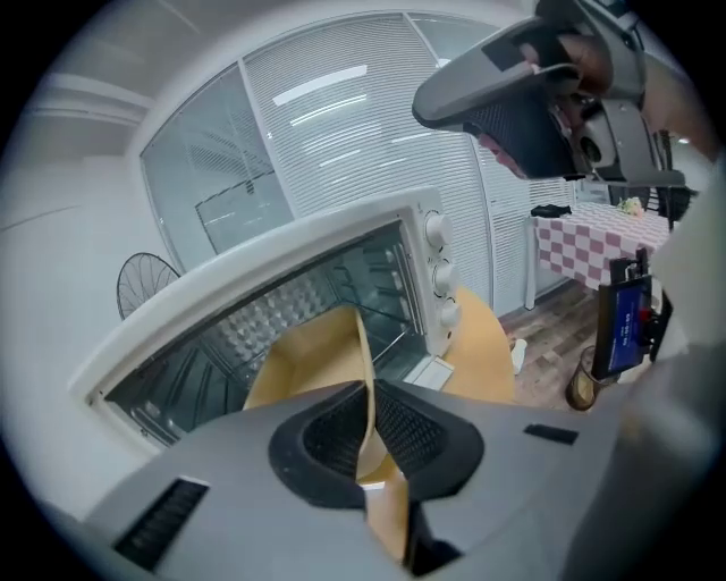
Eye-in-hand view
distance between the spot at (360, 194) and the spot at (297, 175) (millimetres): 337
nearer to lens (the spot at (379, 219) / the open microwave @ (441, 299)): spot at (379, 219)
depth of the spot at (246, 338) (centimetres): 29.2
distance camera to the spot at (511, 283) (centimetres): 104.4
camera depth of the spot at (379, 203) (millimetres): 139
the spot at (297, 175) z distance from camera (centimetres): 73.8
